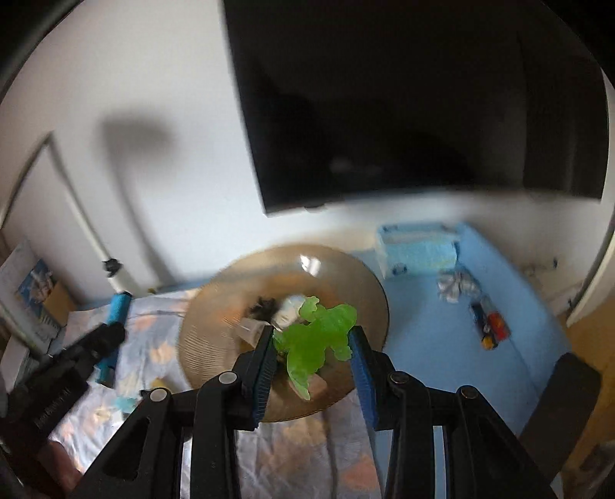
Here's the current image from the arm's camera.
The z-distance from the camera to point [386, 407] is 0.064 m.
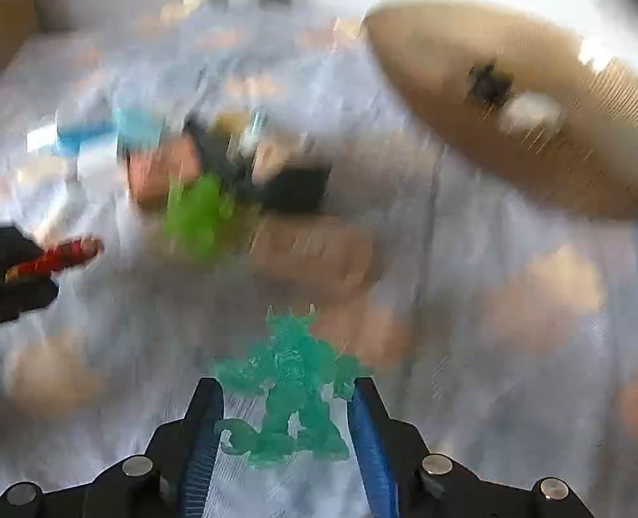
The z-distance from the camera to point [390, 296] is 0.176 m.
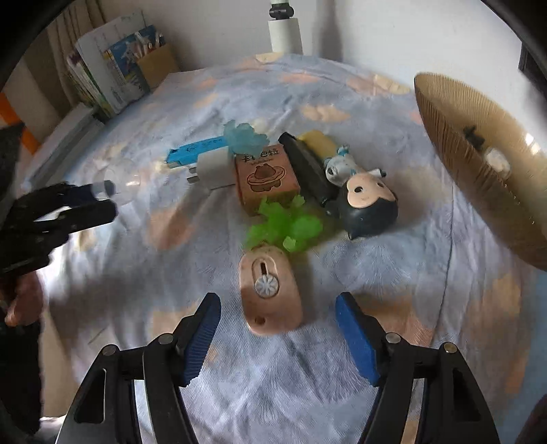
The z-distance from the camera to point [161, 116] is 0.271 m.
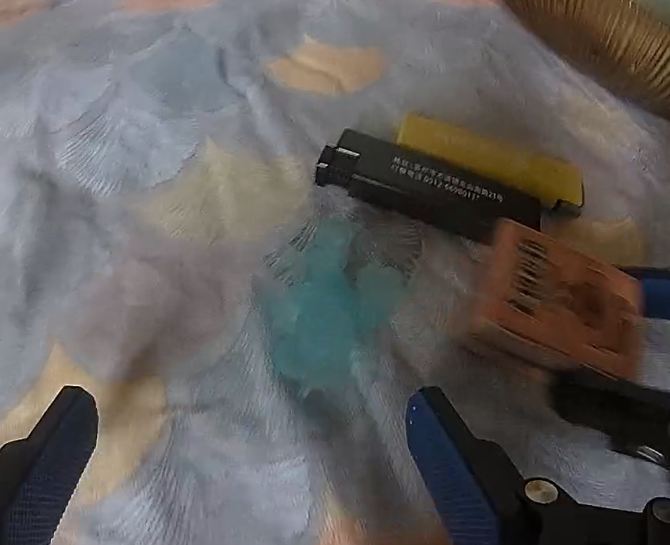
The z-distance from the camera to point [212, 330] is 0.130 m.
